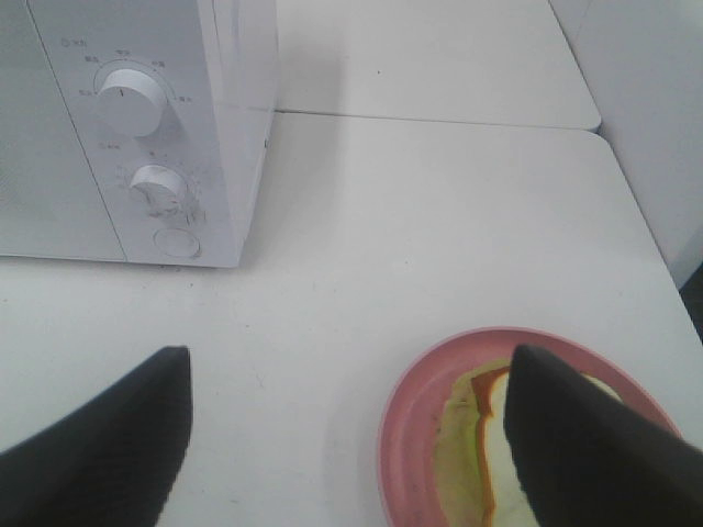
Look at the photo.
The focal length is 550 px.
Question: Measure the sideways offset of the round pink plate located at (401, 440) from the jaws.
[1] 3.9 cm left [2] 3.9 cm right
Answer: 2

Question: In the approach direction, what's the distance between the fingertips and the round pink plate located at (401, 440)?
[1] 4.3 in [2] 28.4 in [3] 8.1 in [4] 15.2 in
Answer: 3

